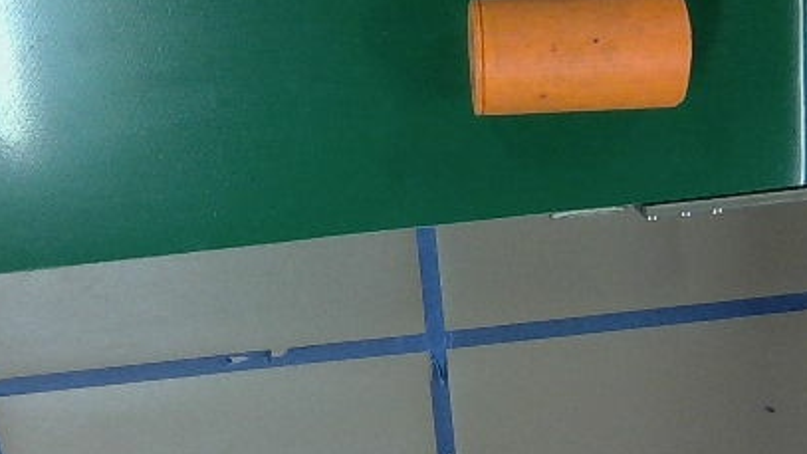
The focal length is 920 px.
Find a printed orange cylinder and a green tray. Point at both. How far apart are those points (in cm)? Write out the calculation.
Printed orange cylinder: at (595, 48), depth ≈ 34.8 cm
Green tray: at (209, 66), depth ≈ 38.0 cm
Offset in the image plane ≈ 15.3 cm
Depth offset = 38.0 − 34.8 = 3.2 cm
Straight-line distance = √(offset in the image plane² + depth offset²) = √(15.3² + 3.2²) = 15.6 cm
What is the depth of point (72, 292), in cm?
47.7
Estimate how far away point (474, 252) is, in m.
0.476
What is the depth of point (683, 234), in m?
0.476
